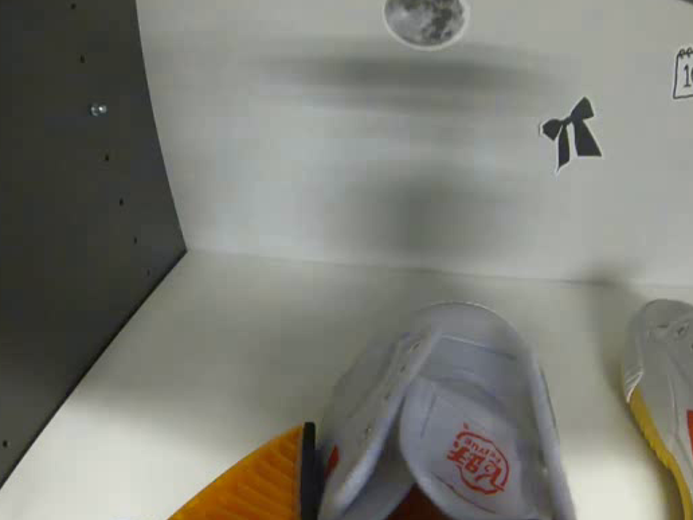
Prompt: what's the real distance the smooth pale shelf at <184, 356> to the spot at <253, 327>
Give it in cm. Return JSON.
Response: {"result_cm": 4.6}

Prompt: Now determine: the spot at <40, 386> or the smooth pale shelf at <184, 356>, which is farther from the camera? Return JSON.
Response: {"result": "smooth pale shelf at <184, 356>"}

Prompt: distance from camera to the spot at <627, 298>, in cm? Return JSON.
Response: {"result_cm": 28.8}

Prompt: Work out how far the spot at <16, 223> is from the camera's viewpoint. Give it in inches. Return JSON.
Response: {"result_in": 5.5}

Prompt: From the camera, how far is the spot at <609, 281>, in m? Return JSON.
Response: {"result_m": 0.306}

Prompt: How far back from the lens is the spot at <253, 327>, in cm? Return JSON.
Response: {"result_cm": 24.5}

